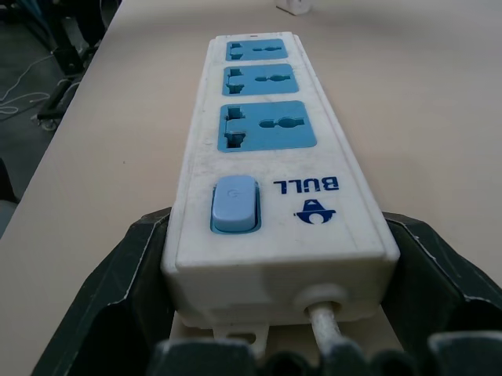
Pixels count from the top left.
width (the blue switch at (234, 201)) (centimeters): 1.1
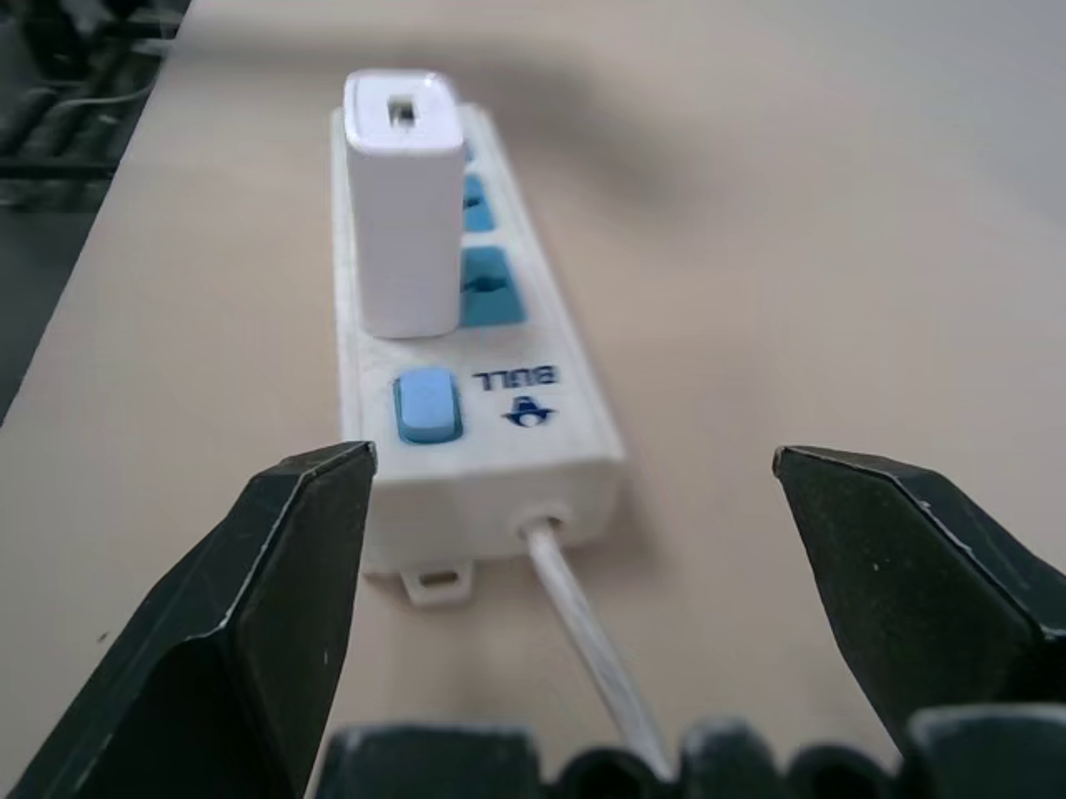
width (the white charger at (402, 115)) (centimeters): 2.3
